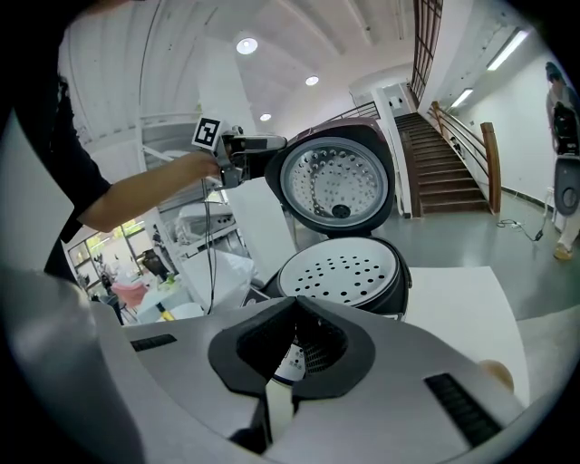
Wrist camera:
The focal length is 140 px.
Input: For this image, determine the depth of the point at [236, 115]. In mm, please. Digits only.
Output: 668
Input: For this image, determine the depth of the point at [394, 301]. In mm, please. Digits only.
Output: 151
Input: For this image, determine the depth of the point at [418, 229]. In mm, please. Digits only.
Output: 1483
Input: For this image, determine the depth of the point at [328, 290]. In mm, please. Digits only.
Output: 256
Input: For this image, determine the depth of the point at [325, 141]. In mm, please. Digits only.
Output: 224
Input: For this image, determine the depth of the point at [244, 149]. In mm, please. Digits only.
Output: 232
